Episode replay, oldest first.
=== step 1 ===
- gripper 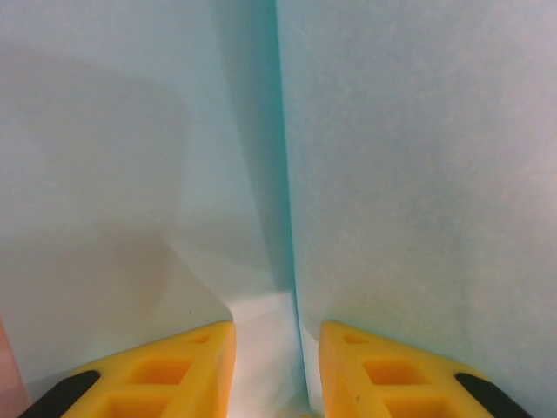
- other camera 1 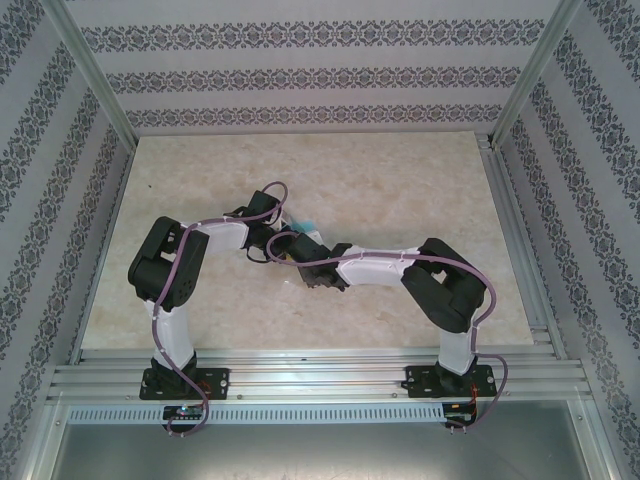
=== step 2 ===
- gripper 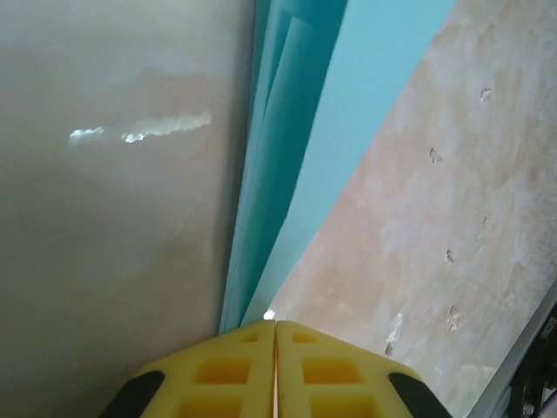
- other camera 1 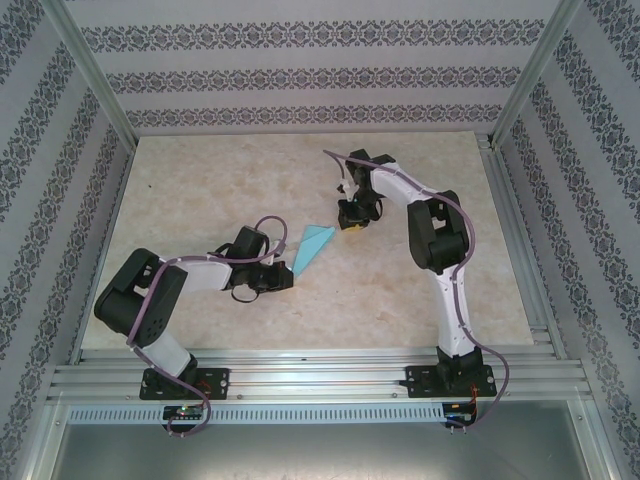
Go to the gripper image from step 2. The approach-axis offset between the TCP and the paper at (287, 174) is 1.4 centimeters.
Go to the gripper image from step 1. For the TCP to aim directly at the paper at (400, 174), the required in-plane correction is 2.1 centimeters to the right and 5.2 centimeters up.
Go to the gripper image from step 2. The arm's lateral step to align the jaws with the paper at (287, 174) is 0.3 centimeters to the right.
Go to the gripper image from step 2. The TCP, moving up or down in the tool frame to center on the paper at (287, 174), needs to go 4.2 centimeters up.
